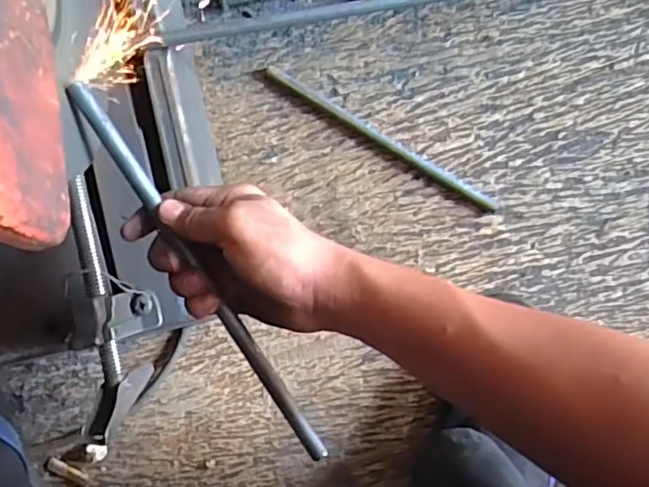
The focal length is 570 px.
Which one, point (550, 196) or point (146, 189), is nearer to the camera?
point (146, 189)

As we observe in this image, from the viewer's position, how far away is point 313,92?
0.547 meters

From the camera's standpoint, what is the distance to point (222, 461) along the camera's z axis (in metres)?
0.539

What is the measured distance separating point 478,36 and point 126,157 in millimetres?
369

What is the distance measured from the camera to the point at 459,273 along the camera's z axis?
54.2 cm

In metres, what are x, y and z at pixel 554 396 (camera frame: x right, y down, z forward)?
(0.097, 0.065, 0.247)

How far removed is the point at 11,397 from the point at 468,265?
17.69 inches

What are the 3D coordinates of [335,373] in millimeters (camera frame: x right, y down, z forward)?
(11, 122, 541)

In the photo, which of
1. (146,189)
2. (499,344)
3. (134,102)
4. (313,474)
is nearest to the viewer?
(499,344)

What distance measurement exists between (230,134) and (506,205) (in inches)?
10.59

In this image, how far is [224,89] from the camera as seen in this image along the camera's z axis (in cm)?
54.4

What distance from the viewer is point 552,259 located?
54.3 cm

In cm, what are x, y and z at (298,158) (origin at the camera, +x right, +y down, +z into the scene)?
(-2.5, -8.1, 54.5)

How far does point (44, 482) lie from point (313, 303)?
393 millimetres

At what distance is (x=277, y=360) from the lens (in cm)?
54.1

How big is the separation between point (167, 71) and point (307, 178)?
0.514 ft

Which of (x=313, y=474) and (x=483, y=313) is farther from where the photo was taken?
(x=313, y=474)

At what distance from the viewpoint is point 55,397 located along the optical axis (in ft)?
1.763

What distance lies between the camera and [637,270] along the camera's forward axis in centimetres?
53.9

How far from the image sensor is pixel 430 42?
1.792 feet

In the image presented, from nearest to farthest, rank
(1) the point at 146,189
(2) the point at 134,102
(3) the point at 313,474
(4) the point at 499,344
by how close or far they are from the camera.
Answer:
(4) the point at 499,344
(1) the point at 146,189
(2) the point at 134,102
(3) the point at 313,474

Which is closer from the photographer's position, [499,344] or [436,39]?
[499,344]

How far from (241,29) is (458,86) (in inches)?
8.26
